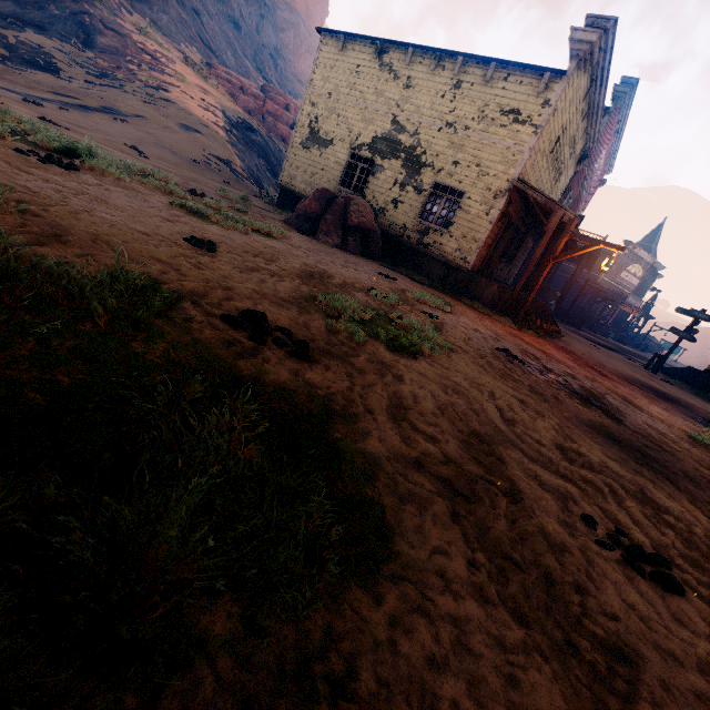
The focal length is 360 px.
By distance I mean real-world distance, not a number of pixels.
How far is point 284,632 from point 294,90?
7853cm

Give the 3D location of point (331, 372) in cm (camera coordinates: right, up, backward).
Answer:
(-19, -14, -286)

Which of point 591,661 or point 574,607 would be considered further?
point 574,607

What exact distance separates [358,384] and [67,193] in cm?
474

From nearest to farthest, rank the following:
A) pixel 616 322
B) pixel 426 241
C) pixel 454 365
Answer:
pixel 454 365 → pixel 426 241 → pixel 616 322

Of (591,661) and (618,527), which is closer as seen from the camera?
(591,661)

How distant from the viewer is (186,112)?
22.6 m

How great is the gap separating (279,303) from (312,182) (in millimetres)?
13699

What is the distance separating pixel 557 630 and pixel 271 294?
3.77 meters

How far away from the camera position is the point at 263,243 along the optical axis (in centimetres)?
712

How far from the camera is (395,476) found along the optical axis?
1954mm

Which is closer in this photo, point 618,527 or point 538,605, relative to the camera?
point 538,605

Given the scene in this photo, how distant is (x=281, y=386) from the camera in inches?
91.2

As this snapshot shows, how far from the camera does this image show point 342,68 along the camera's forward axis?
1441 cm

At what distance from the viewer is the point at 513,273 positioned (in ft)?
66.0

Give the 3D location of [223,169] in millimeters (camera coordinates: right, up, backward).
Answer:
(-7308, 10330, -19734)

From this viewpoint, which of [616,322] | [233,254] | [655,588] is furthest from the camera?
[616,322]

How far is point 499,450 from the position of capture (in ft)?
8.97

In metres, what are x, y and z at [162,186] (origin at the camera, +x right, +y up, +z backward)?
(-4.39, 3.83, -8.09)

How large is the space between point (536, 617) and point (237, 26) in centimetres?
7171

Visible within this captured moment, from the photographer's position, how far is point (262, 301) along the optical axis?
3.81 metres

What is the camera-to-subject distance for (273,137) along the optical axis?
109 ft

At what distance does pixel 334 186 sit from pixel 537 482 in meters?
15.2
